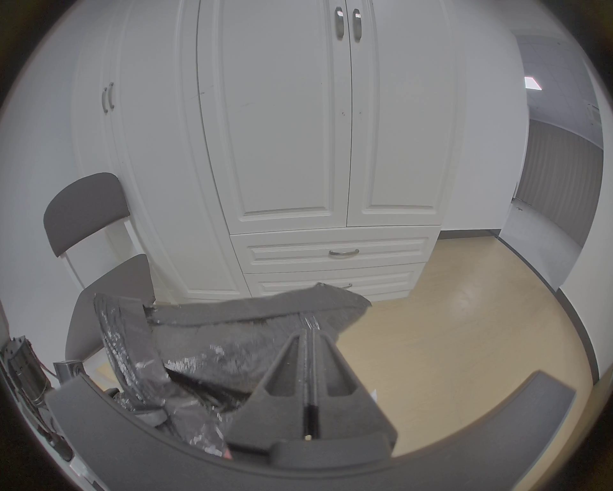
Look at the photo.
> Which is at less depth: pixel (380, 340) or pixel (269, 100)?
pixel (269, 100)
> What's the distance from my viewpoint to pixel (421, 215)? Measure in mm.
511
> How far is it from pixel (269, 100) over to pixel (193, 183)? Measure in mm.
323
